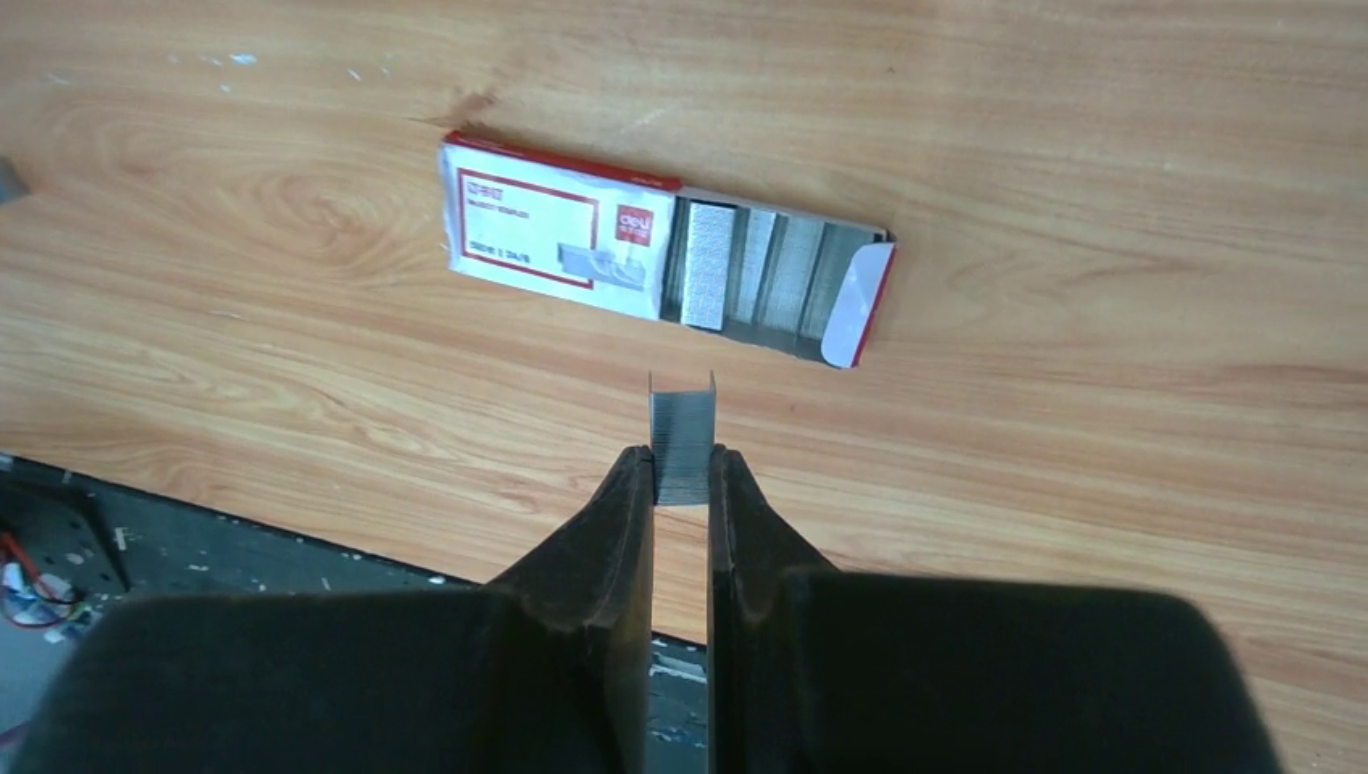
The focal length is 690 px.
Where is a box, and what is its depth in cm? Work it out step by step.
Location: (586, 233)
Edges: (447, 197), (878, 302)
Apparent size = sqrt((878 - 447)^2 + (302 - 197)^2) = 444 px
Physical size ≈ 12.3 cm
Distance from the camera = focal length * physical size / apparent size = 690 * 12.3 / 444 = 19.1 cm
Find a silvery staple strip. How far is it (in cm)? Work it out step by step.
Location: (710, 216)
Edges: (698, 326), (712, 204)
Apparent size = sqrt((712 - 698)^2 + (326 - 204)^2) = 123 px
Physical size ≈ 3.5 cm
Distance from the camera = focal length * physical size / apparent size = 690 * 3.5 / 123 = 19.6 cm
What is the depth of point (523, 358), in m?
0.235
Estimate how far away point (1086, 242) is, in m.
0.167
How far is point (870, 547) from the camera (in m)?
0.236
